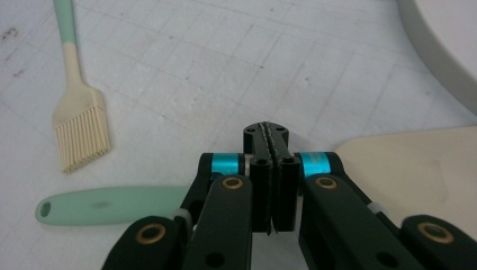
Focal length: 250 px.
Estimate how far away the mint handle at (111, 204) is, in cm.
12.5
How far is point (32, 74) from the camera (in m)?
0.183
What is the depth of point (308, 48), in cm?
12.6
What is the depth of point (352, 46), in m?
0.120
